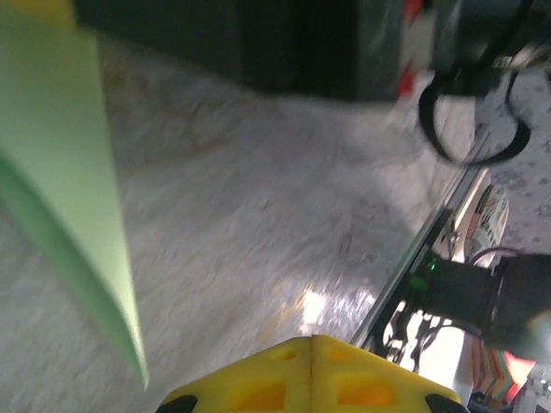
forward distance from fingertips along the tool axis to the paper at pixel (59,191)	3.2 cm
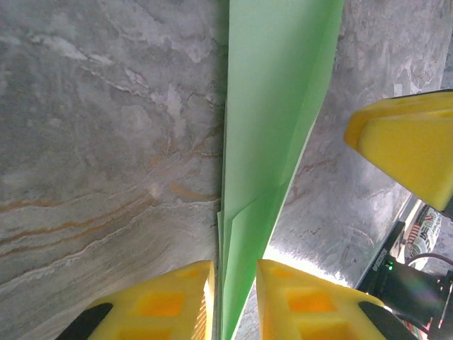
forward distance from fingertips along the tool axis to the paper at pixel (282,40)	6.0 cm
